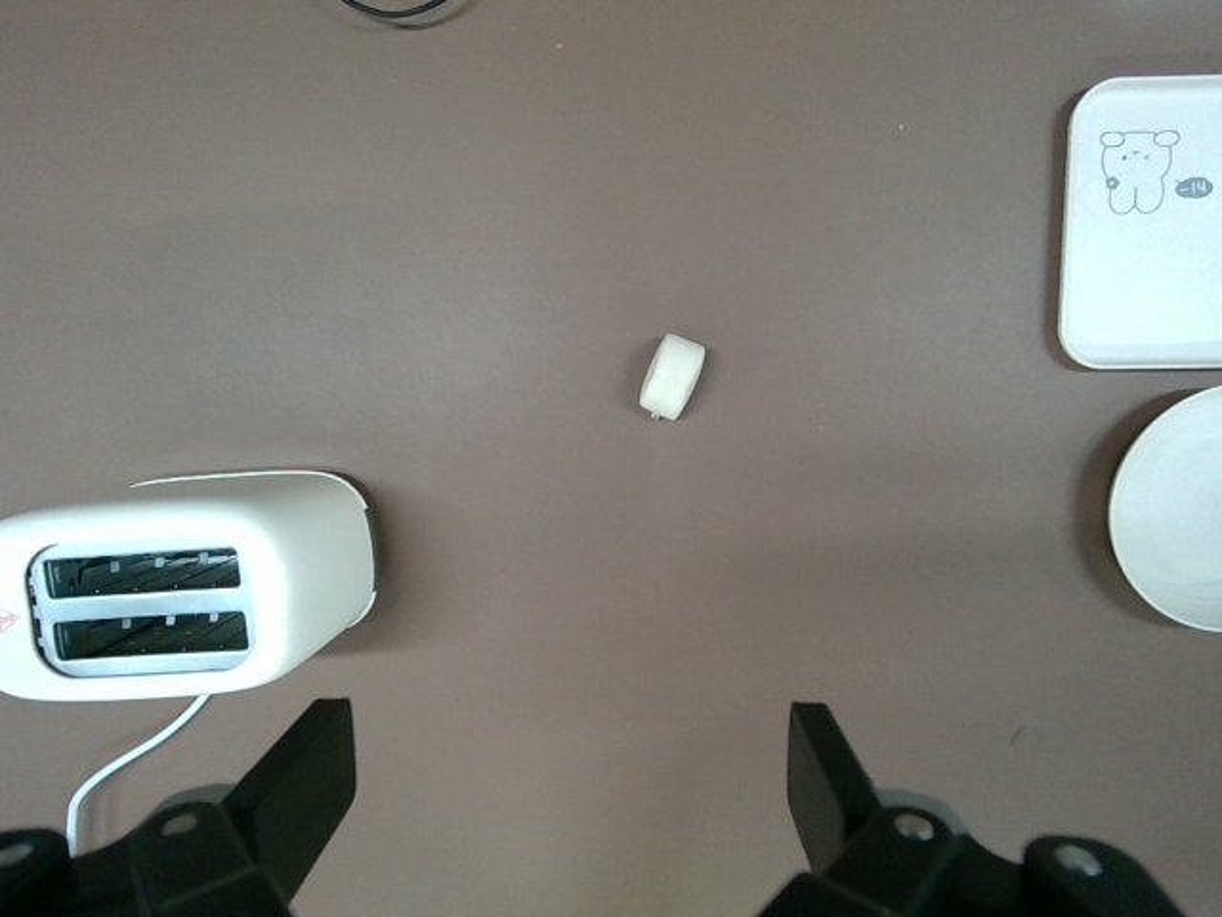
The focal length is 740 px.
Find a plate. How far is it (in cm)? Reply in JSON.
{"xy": [1165, 516], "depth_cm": 58.9}
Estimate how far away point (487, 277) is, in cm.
60.3
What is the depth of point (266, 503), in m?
0.503
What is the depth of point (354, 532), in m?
0.590
